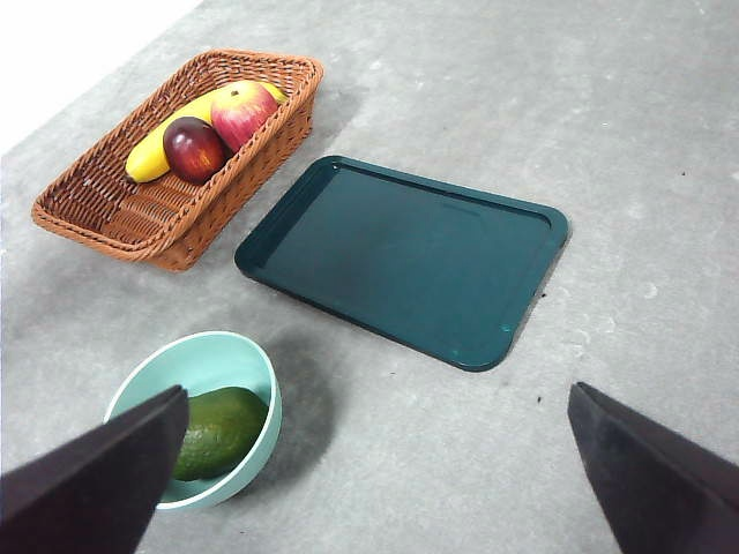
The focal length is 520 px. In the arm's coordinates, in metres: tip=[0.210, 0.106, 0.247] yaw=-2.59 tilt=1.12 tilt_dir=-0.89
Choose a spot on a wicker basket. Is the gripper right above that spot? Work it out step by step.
Wicker basket: pixel (249, 161)
Where the gripper would land: below the picture
Gap right in the picture: about -0.172 m
Gap up in the picture: about 0.363 m
Picture right, in the arm's axes = (cos(yaw), sin(yaw)) = (cos(-2.59), sin(-2.59)) = (-0.852, -0.524)
Picture up, in the arm's axes = (-sin(yaw), cos(yaw)) = (0.524, -0.852)
Move = gap right * picture right + gap up * picture up = -0.172 * (-0.852, -0.524) + 0.363 * (0.524, -0.852) = (0.337, -0.219) m
Goal = tip + move = (0.210, 0.106) + (0.337, -0.219) = (0.547, -0.113) m
Distance to move = sqrt(0.337^2 + (-0.219)^2) = 0.402 m
Lined up (within 0.02 m)? 0.402 >= 0.02, so no
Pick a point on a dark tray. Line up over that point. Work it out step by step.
Dark tray: pixel (404, 260)
Where the gripper would land: below the picture
Gap right in the picture: about -0.033 m
Gap up in the picture: about 0.246 m
Picture right, in the arm's axes = (cos(yaw), sin(yaw)) = (cos(-2.59), sin(-2.59)) = (-0.852, -0.524)
Picture up, in the arm's axes = (-sin(yaw), cos(yaw)) = (0.524, -0.852)
Move = gap right * picture right + gap up * picture up = -0.033 * (-0.852, -0.524) + 0.246 * (0.524, -0.852) = (0.157, -0.192) m
Goal = tip + move = (0.210, 0.106) + (0.157, -0.192) = (0.367, -0.086) m
Distance to move = sqrt(0.157^2 + (-0.192)^2) = 0.248 m
Lined up already (within 0.02 m)? 0.248 >= 0.02, so no
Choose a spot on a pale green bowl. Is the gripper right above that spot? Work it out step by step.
Pale green bowl: pixel (219, 362)
Where the gripper would land: below the picture
Gap right in the picture: about -0.172 m
Gap up in the picture: about 0.150 m
Picture right, in the arm's axes = (cos(yaw), sin(yaw)) = (cos(-2.59), sin(-2.59)) = (-0.852, -0.524)
Picture up, in the arm's axes = (-sin(yaw), cos(yaw)) = (0.524, -0.852)
Move = gap right * picture right + gap up * picture up = -0.172 * (-0.852, -0.524) + 0.150 * (0.524, -0.852) = (0.225, -0.038) m
Goal = tip + move = (0.210, 0.106) + (0.225, -0.038) = (0.435, 0.068) m
Distance to move = sqrt(0.225^2 + (-0.038)^2) = 0.228 m
Lined up (within 0.02 m)? 0.228 >= 0.02, so no
